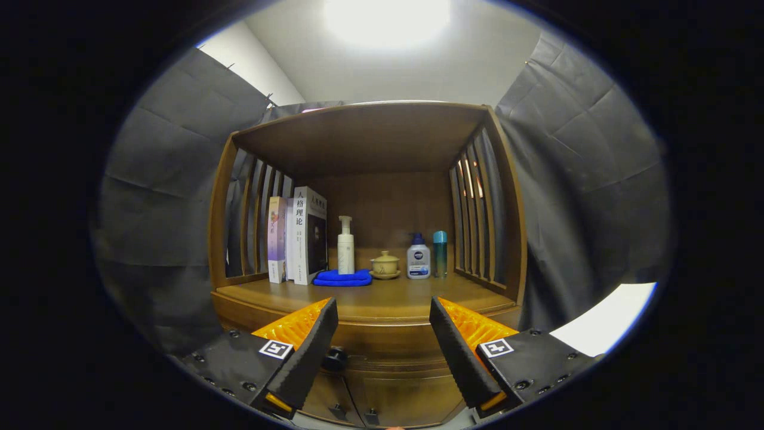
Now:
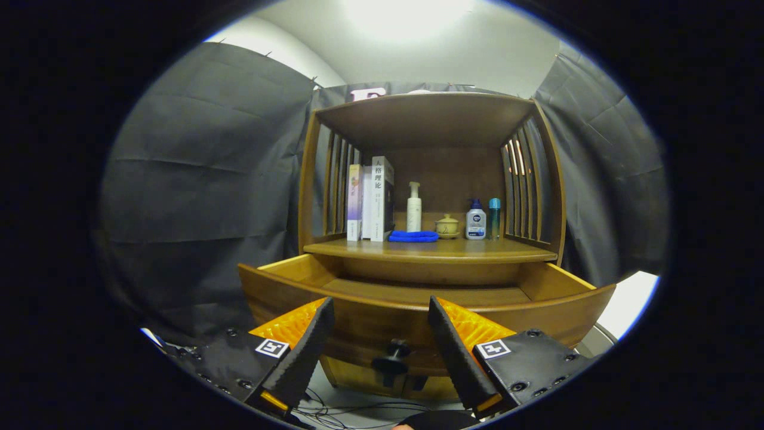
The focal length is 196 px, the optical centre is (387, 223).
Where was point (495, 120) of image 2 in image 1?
[441, 136]
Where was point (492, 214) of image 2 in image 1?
[436, 250]
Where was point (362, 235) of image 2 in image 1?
[286, 276]
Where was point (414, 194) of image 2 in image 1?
[345, 230]
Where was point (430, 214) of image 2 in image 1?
[366, 251]
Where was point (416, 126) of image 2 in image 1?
[346, 149]
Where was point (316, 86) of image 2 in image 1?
[270, 104]
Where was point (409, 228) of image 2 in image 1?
[340, 268]
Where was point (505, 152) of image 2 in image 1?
[453, 175]
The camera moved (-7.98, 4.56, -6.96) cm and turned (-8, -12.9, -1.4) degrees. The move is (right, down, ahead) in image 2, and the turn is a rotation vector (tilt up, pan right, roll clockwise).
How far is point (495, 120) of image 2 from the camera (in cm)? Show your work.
In image 1: (441, 136)
Lens distortion: too large to triangulate
Depth ≈ 39.6 cm
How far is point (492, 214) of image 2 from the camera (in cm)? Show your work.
In image 1: (436, 250)
Lens distortion: too large to triangulate
Depth ≈ 53.3 cm
